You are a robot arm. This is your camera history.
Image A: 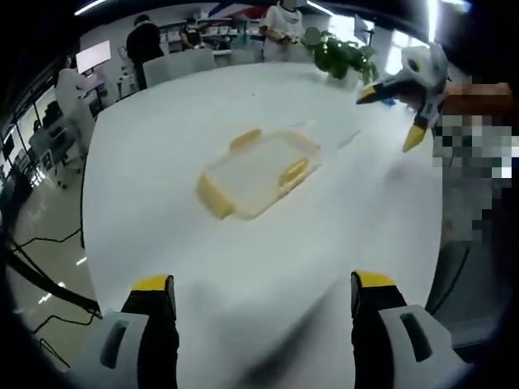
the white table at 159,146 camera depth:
0.29 meters
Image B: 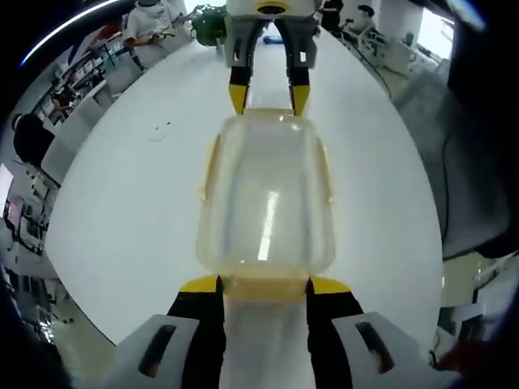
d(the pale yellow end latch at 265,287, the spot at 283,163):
0.15 meters
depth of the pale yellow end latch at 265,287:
0.11 meters
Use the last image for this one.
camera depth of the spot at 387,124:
0.30 meters
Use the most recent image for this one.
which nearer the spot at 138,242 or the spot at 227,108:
the spot at 138,242
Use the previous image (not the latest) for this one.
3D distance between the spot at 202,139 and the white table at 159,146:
0.09 meters
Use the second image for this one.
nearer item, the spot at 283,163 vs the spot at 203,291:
the spot at 203,291
